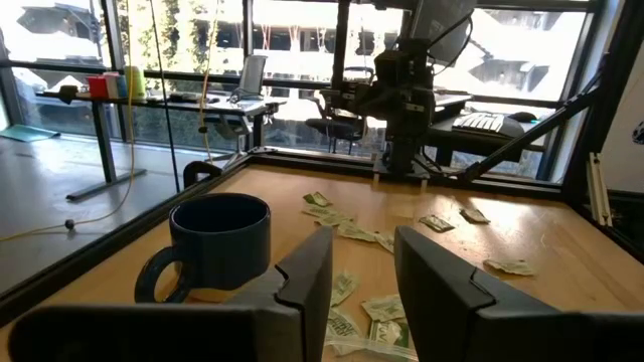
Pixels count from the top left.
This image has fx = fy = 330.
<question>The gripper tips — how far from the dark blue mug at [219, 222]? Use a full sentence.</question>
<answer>The gap from the gripper tips to the dark blue mug at [219, 222] is around 33.5 centimeters.</answer>
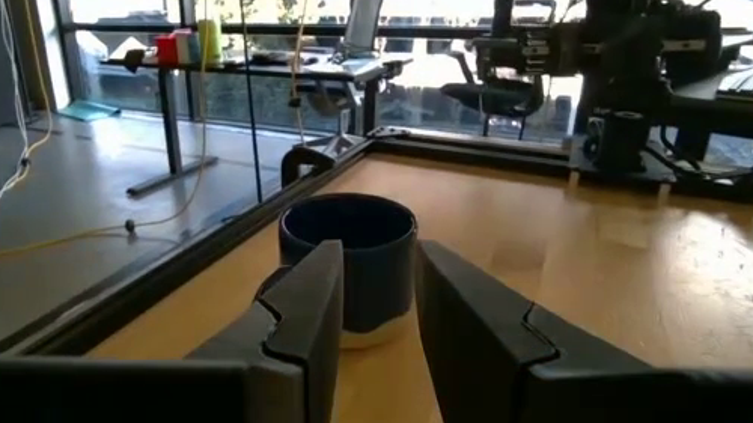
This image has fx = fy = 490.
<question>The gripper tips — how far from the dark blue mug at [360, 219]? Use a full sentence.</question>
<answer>The gap from the gripper tips to the dark blue mug at [360, 219] is around 32.0 centimeters.</answer>
